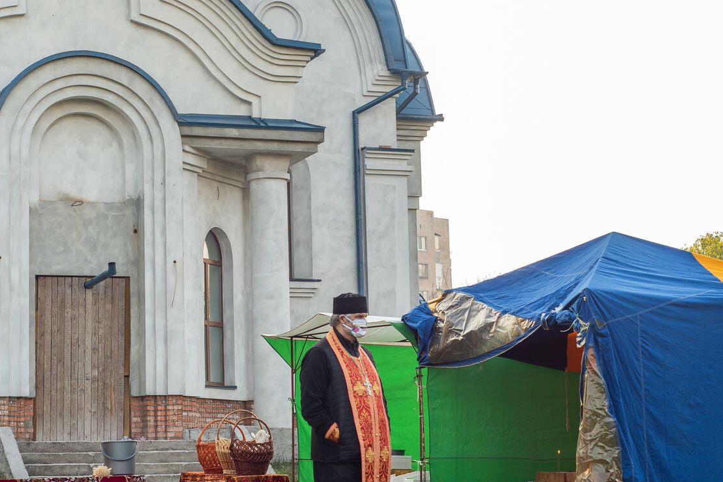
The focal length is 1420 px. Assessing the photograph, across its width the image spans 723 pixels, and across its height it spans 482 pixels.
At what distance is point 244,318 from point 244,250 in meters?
1.04

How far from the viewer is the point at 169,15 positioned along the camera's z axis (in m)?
20.2

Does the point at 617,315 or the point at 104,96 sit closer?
the point at 617,315

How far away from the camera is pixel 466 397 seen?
11.5m

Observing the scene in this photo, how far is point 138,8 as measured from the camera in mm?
19961

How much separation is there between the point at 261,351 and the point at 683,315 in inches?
457

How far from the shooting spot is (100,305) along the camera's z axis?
19.6 meters

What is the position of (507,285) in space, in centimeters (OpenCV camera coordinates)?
(110, 34, 1080)

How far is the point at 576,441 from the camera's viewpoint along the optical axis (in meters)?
12.0

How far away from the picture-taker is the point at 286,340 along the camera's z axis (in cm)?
1344

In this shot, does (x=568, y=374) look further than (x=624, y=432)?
Yes

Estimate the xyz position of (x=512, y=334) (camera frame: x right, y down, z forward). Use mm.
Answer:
(1056, 658, 10005)

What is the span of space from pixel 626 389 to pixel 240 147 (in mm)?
11456

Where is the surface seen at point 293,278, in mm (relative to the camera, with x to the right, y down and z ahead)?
(-1130, 628, 23406)

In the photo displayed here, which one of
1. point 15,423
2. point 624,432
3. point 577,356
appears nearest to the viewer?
point 624,432

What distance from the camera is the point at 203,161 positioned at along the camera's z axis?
20262 millimetres

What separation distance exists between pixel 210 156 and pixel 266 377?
132 inches

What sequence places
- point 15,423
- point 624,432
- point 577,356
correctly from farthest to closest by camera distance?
point 15,423 → point 577,356 → point 624,432

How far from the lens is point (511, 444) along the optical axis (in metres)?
11.6

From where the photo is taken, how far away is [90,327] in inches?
769

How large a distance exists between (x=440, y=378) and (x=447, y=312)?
0.93 metres

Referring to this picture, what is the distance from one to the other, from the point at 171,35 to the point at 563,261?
1076 cm
